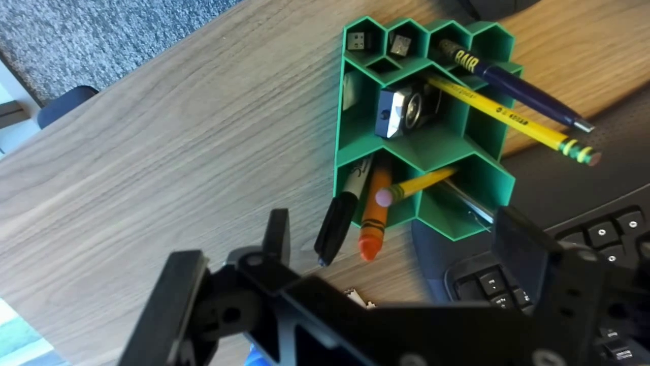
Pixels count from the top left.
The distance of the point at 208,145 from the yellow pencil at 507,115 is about 22.7 cm.
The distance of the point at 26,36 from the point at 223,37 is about 108.5 cm.
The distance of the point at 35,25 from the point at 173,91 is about 103.2 cm.
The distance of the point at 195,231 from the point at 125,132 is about 10.6 cm.
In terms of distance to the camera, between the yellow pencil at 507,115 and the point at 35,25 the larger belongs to the point at 35,25.
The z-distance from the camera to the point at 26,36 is 101.8 cm.
